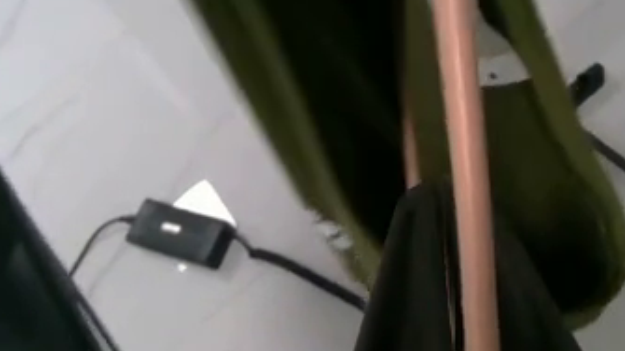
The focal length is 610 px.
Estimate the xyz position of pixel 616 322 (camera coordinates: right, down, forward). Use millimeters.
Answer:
(506, 243, 933)

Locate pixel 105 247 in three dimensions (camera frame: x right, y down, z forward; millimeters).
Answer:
(-434, 155, 1339)

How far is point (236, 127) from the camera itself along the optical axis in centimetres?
139.2

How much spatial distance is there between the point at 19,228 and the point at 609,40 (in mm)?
1138

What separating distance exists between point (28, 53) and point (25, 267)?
4.785 feet

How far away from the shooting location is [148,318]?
1228 millimetres

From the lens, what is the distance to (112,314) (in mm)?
1255

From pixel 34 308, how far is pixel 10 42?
1.564 metres

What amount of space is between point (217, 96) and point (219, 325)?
1.805 ft

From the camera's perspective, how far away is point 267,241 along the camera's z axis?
1.225m

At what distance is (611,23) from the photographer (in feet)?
3.936

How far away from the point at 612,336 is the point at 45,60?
4.970 ft

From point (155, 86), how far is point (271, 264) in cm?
58.7

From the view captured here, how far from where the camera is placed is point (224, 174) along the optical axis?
1.337 metres

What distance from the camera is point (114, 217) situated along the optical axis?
1370 mm

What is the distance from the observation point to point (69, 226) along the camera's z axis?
139.6 cm

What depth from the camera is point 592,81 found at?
1.120 metres

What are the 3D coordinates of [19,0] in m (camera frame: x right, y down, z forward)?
(-0.816, -0.489, 1.849)
